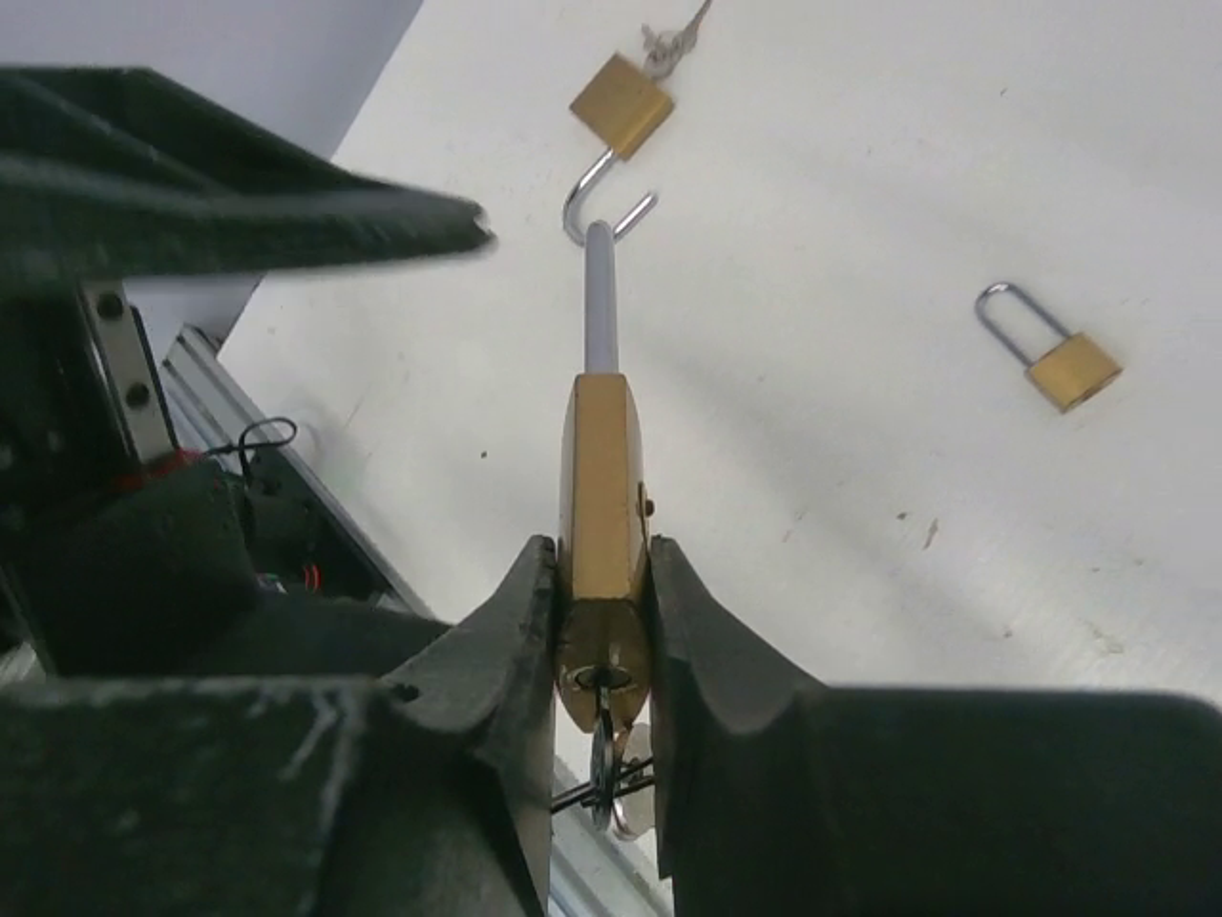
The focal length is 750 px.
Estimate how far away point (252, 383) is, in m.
0.674
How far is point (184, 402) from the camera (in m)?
0.722
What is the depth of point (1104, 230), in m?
0.357
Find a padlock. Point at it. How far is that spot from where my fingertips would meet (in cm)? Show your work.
Where the fingertips would meet: at (606, 551), depth ≈ 14.9 cm
Padlock: at (1075, 371), depth ≈ 34.2 cm
Forward = object depth - fingertip depth = 34.2 - 14.9 = 19.3 cm
Right of the fingertips ≈ 21.6 cm
Down from the fingertips ≈ -6.0 cm
Straight-line distance = √(forward² + right² + down²) = √(19.3² + 21.6² + (-6.0)²) = 29.6 cm
